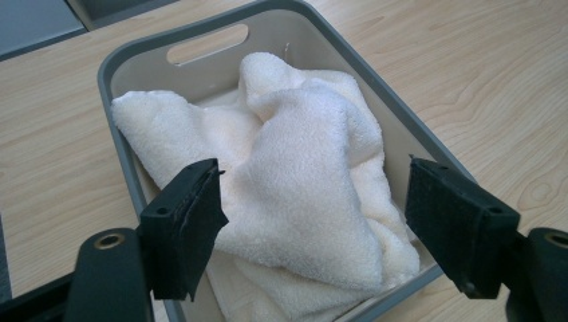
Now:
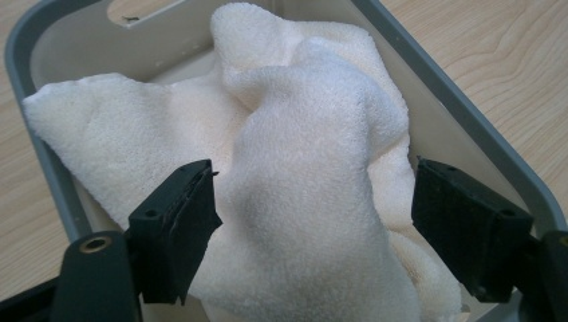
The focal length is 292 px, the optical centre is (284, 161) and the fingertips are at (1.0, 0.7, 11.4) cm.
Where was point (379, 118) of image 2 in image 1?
[357, 127]
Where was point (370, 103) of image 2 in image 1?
[350, 115]
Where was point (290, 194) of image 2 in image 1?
[293, 163]
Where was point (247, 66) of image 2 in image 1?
[265, 92]
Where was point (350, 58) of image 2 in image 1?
[339, 91]
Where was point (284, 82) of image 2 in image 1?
[292, 97]
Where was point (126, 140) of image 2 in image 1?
[178, 131]
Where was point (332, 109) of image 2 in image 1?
[323, 113]
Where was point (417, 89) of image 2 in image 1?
[389, 118]
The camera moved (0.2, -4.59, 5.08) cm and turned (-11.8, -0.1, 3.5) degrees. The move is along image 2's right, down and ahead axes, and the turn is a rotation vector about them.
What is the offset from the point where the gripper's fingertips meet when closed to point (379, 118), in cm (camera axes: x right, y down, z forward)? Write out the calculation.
Match in image 1: (357, 127)
Lens distortion: small
Corrected for the turn = (357, 127) rotated by (11.8, 0.1, -3.5) degrees = (357, 59)
Parallax in y = 59 - 118 = -59 px
Pixels from centre = 59 - 161 = -102 px
Depth = (focal length * move down - pixels from centre * move ahead) / parallax = (292 * (-4.59) - (-102) * 5.08) / (-59) = (-1340.28 - (-518.16)) / (-59) = -822.12 / (-59) = 13.9 cm
Right of the camera = (x - centre x) * depth / focal length = (379 - 284) * 13.9 / 292 = 4.5 cm
Down from the camera = (y - centre y) * depth / focal length = (118 - 161) * 13.9 / 292 = -2.0 cm
Offset = (right, down, depth) - fingertips = (4.5, -2.0, 13.9) - (1.0, 0.7, 11.4) = (3.5, -2.7, 2.5) cm
If I closed now, would that point be between the fingertips? no
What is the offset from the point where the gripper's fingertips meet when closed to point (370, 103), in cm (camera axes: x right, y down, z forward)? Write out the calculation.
Match in image 1: (350, 115)
Lens distortion: small
Corrected for the turn = (350, 115) rotated by (11.8, 0.1, -3.5) degrees = (349, 46)
Parallax in y = 46 - 103 = -57 px
Pixels from centre = 46 - 161 = -115 px
Depth = (focal length * move down - pixels from centre * move ahead) / parallax = (292 * (-4.59) - (-115) * 5.08) / (-57) = (-1340.28 - (-584.2)) / (-57) = -756.08 / (-57) = 13.3 cm
Right of the camera = (x - centre x) * depth / focal length = (370 - 284) * 13.3 / 292 = 3.9 cm
Down from the camera = (y - centre y) * depth / focal length = (103 - 161) * 13.3 / 292 = -2.6 cm
Offset = (right, down, depth) - fingertips = (3.9, -2.6, 13.3) - (1.0, 0.7, 11.4) = (2.9, -3.3, 1.9) cm
If I closed now, would that point be between the fingertips? no
